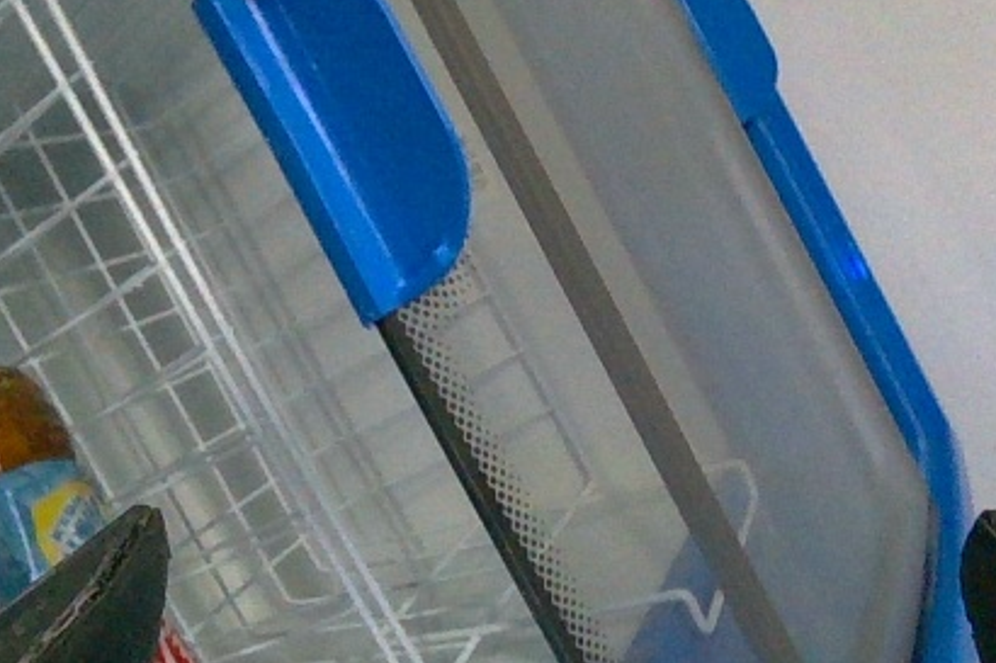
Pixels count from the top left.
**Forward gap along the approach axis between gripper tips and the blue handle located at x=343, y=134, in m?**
Around 0.120 metres.

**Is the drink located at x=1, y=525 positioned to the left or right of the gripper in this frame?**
Left.

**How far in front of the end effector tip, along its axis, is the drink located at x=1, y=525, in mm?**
Around 202 millimetres.

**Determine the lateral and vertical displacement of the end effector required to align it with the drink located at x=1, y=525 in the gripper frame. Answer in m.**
Left 0.189 metres; down 0.178 metres.

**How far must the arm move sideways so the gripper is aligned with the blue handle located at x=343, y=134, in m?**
Left 0.036 metres.

